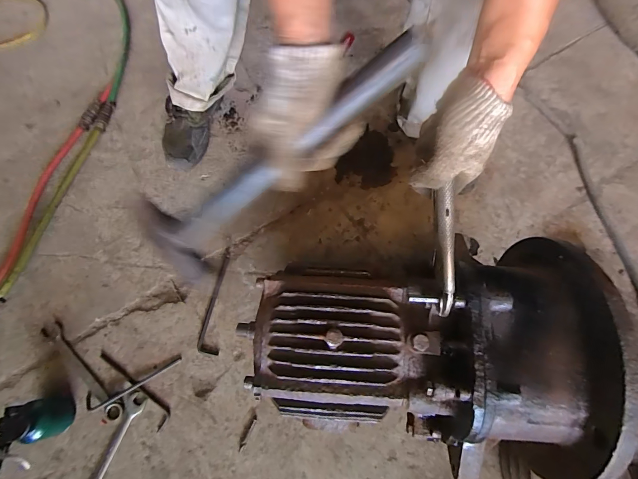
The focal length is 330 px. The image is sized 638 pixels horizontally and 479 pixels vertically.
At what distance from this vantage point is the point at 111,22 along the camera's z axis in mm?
880

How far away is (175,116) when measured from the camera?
2.287ft

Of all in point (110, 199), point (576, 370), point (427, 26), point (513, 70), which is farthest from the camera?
point (110, 199)

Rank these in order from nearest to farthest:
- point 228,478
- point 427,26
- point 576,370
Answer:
point 576,370 < point 427,26 < point 228,478

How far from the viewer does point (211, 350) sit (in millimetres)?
619

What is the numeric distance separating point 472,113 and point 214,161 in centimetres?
57.7

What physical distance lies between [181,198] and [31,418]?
1.457ft

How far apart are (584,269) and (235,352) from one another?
0.545 m

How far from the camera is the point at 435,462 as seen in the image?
22.14 inches

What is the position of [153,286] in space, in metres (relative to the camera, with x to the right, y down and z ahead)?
(-0.329, 0.093, 0.666)

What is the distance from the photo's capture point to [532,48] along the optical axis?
0.296 m

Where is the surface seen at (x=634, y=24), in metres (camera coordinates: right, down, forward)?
(0.790, -0.537, 0.837)

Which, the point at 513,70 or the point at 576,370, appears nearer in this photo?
the point at 513,70

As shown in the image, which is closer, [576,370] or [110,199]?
[576,370]

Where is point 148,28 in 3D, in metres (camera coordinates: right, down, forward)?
(-0.426, -0.528, 0.837)

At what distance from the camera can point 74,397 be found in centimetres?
59.2

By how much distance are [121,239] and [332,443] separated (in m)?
0.569

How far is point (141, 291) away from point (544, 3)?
726mm

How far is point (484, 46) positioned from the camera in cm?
31.4

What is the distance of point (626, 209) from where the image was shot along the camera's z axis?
0.704 metres

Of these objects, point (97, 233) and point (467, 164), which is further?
point (97, 233)

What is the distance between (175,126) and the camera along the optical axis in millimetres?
703

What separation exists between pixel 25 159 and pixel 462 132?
906 millimetres
